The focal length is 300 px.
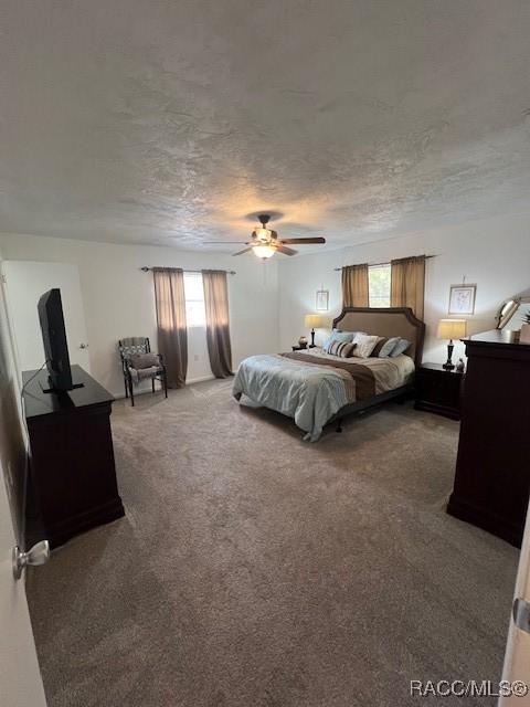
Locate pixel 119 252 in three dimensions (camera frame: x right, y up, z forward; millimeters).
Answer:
(-2313, 1609, 4801)

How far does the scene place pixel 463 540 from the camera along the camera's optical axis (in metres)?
1.93

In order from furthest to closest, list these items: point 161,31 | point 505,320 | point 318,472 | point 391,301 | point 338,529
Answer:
point 391,301
point 505,320
point 318,472
point 338,529
point 161,31

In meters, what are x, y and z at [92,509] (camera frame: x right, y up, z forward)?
(-1.21, -1.09, 2.11)

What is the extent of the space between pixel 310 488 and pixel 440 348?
3.10 metres

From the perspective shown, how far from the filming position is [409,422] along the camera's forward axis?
3.77 meters

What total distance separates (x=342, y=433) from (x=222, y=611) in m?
2.29

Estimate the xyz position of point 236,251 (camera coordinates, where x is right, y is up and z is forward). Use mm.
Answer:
(-524, 1900, 5605)

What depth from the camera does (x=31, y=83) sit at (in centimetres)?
132

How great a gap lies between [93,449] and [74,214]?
2537mm

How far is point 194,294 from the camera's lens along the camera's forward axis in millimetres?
5766

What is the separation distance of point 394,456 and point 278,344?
14.5 feet

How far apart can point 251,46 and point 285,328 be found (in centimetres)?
577

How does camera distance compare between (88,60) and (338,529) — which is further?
(338,529)

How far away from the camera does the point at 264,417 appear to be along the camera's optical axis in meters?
4.00

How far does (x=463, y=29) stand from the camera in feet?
3.62

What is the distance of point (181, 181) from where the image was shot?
2377 millimetres

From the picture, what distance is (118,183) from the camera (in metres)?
2.41

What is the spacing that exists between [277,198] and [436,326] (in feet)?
9.83

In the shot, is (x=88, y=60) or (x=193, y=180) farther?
(x=193, y=180)

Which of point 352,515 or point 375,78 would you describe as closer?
point 375,78

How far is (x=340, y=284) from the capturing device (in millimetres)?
5629

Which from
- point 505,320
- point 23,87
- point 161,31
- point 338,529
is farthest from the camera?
point 505,320
